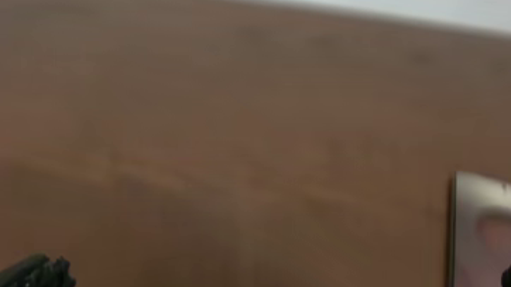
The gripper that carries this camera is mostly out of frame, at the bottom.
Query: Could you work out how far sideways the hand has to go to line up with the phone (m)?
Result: Just about 0.16 m right.
